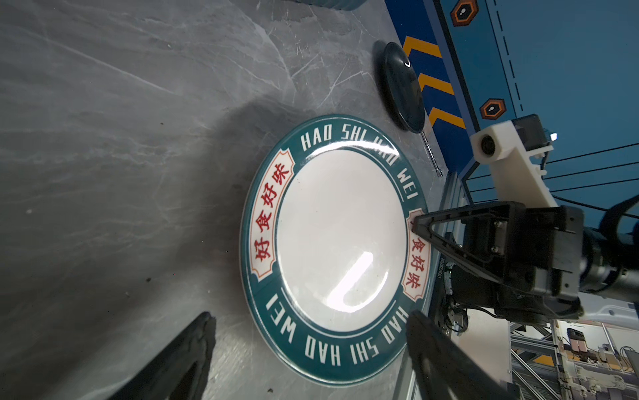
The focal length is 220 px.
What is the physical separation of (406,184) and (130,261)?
214 millimetres

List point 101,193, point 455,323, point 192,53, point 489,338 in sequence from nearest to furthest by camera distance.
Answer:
point 101,193 < point 192,53 < point 455,323 < point 489,338

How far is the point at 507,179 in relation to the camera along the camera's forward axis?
0.713 ft

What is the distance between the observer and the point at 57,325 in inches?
3.83

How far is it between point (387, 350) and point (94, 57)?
0.26 metres

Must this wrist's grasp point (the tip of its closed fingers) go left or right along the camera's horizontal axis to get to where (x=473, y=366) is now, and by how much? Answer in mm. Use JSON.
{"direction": "right", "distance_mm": 48}

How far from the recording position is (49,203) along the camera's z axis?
0.333 feet

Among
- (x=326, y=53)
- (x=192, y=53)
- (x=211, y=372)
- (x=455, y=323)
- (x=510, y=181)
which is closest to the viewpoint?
(x=211, y=372)

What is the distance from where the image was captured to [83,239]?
0.11 meters

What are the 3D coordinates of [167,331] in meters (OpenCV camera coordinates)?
(-0.079, 0.069, 0.123)

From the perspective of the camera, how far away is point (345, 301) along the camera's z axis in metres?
0.17

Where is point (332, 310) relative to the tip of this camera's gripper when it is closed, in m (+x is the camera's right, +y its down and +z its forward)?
(0.016, 0.028, 0.071)

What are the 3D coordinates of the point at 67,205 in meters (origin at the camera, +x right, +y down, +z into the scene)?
(-0.115, 0.004, 0.105)

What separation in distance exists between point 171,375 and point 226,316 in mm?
89

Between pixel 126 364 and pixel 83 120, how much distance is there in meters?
0.12

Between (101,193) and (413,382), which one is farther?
(413,382)

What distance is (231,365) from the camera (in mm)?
143

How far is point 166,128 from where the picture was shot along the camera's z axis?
0.14 meters

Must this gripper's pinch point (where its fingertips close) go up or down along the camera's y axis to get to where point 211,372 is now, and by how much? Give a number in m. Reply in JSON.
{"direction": "down", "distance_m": 0.048}

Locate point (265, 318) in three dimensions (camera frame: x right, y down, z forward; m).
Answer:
(-0.025, 0.063, 0.124)

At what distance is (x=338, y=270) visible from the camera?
0.17 m

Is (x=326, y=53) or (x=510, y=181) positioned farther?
(x=326, y=53)

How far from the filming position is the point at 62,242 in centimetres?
10.2

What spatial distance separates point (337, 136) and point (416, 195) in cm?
10.6

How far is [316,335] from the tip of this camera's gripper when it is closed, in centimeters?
6.7

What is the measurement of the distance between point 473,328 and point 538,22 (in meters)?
0.57

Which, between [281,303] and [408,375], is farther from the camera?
[408,375]
